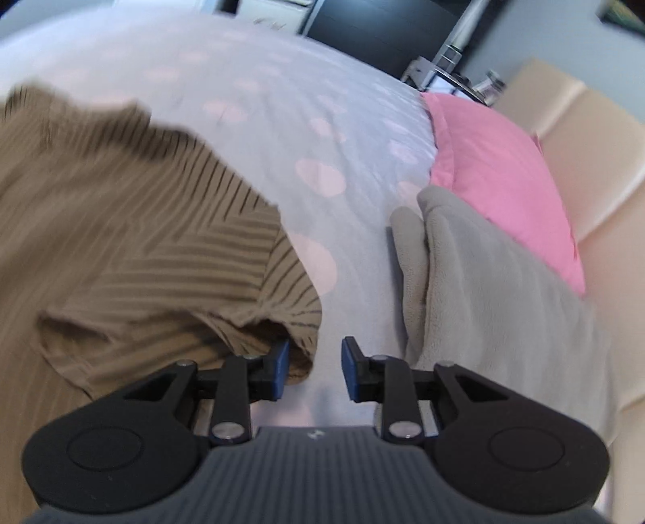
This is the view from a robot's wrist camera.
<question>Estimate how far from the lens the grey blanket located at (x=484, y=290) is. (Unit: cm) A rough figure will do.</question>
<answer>around 25 cm</answer>
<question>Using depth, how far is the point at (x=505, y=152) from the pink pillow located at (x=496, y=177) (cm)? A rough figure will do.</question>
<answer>around 14 cm</answer>
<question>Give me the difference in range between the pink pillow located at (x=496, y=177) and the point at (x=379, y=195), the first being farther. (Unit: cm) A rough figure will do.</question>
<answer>around 7 cm</answer>
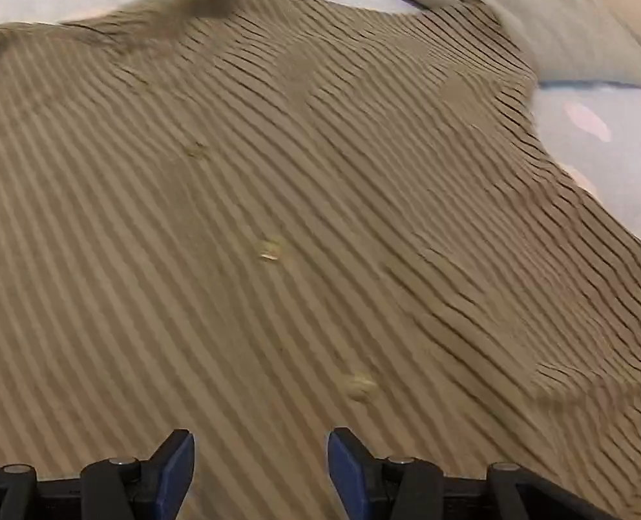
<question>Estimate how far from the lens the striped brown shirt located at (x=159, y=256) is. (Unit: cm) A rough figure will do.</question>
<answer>around 26 cm</answer>
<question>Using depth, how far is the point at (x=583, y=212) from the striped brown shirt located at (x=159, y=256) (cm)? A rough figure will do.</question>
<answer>around 34 cm</answer>
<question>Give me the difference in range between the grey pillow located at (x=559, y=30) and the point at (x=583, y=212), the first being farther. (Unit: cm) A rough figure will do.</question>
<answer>around 18 cm</answer>
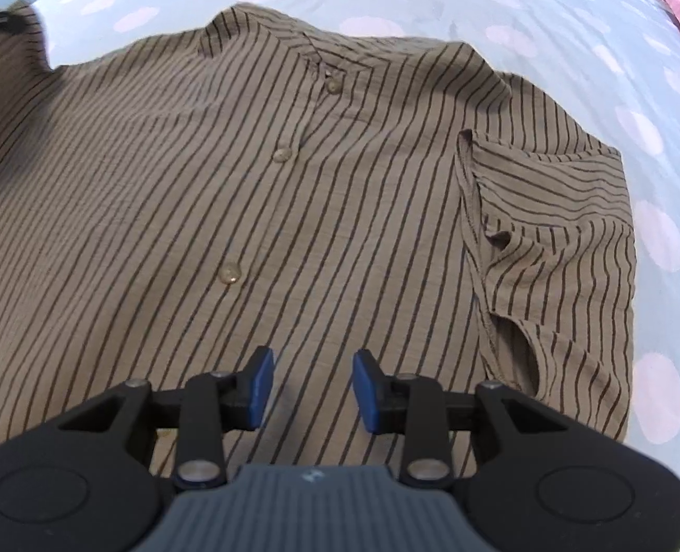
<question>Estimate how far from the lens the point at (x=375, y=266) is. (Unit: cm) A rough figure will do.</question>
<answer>around 23 cm</answer>
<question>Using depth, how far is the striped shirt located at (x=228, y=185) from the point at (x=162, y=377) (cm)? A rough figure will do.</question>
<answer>around 13 cm</answer>
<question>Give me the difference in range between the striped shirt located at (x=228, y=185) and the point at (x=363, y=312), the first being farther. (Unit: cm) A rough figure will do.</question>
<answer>around 3 cm</answer>
